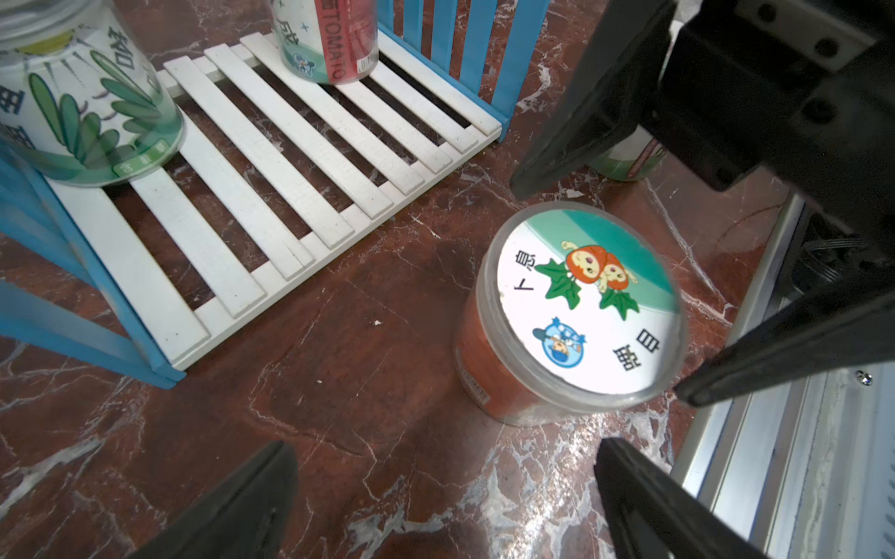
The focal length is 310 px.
**Question:** What move do the gripper fingers need, in their own frame, to reach the smaller tomato jar at (570, 342)? A rough figure will do.
**Answer:** right by 4 centimetres, up by 2 centimetres, forward by 3 centimetres

